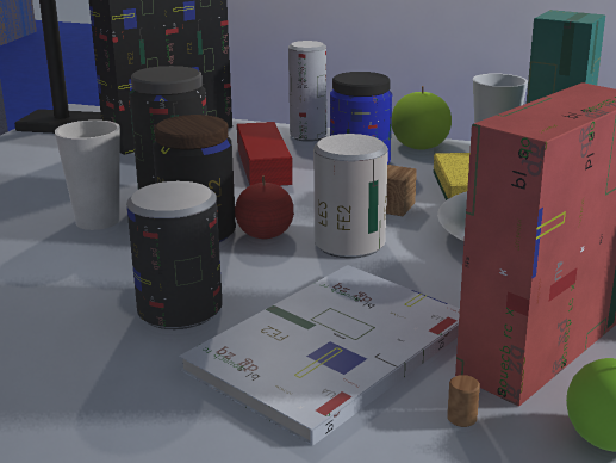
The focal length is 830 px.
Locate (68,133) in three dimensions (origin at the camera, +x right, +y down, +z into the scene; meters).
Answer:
(-0.256, -0.106, 0.906)

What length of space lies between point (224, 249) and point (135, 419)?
278 mm

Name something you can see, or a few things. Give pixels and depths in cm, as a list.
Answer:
- cylinder [462,401]: 58.5 cm
- box [546,234]: 56.7 cm
- can [349,195]: 80.8 cm

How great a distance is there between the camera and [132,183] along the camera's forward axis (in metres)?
1.04

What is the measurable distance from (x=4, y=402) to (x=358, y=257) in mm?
356

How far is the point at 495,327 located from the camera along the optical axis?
607mm

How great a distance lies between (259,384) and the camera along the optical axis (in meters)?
0.62

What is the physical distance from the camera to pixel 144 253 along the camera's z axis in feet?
2.28

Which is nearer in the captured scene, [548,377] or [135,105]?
[548,377]

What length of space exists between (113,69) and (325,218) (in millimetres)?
420

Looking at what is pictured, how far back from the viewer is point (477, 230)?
59.1 centimetres

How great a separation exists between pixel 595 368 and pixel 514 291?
0.243 feet

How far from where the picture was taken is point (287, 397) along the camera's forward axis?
60.9 centimetres

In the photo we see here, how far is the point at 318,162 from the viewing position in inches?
32.04

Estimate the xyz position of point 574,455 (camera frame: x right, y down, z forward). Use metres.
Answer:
(0.182, 0.152, 0.565)

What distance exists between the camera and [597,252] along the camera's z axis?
64.1 cm
